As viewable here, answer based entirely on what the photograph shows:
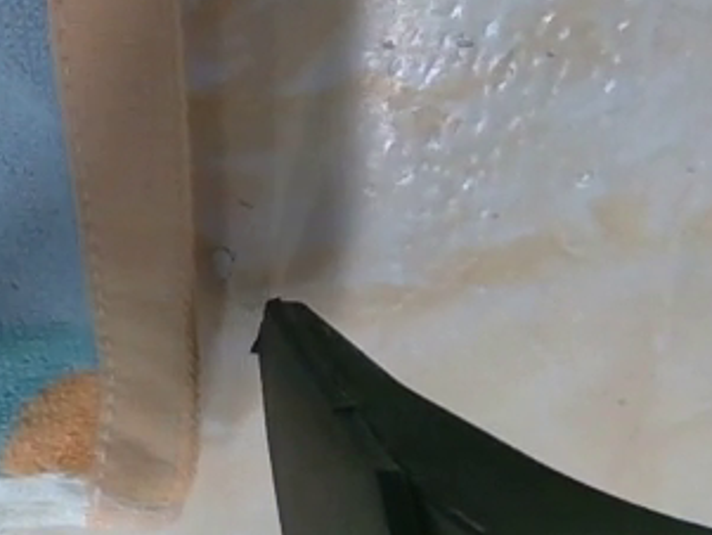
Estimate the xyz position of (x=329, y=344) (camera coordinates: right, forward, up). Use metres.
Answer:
(-0.004, 0.123, -0.009)

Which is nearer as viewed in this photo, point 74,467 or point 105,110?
point 105,110

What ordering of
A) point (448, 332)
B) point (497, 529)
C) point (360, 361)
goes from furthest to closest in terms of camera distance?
point (448, 332)
point (360, 361)
point (497, 529)

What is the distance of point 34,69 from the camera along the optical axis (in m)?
0.127

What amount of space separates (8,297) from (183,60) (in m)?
0.044

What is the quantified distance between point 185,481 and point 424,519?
102mm

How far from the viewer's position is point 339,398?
0.105 metres

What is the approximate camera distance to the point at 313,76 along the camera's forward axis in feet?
0.455

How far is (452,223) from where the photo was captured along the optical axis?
6.11 inches

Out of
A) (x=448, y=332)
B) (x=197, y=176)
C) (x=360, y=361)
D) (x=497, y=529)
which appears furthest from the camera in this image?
(x=448, y=332)

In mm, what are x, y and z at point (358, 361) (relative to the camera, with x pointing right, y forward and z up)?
(0, 119, -10)

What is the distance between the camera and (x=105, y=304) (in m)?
0.149

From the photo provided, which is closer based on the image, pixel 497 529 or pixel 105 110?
pixel 497 529

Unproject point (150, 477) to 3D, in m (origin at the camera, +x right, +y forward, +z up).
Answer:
(-0.034, 0.169, -0.035)

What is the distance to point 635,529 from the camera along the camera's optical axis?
7.5 cm

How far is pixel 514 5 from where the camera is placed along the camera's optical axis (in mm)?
137

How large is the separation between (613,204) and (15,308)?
0.088 metres

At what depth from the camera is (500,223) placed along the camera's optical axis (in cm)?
15.6

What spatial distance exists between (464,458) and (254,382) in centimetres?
7.9

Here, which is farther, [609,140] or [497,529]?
[609,140]

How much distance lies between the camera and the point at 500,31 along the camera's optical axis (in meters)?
0.139
